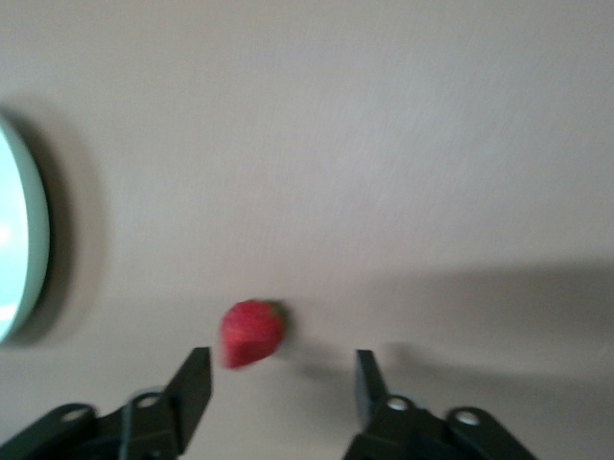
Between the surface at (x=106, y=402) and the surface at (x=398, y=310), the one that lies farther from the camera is the surface at (x=106, y=402).
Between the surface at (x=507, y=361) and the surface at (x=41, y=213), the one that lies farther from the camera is the surface at (x=41, y=213).
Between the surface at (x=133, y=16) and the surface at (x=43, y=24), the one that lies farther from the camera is the surface at (x=43, y=24).
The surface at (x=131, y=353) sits 253 millimetres from the camera.
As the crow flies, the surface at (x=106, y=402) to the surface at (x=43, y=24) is 280 millimetres.
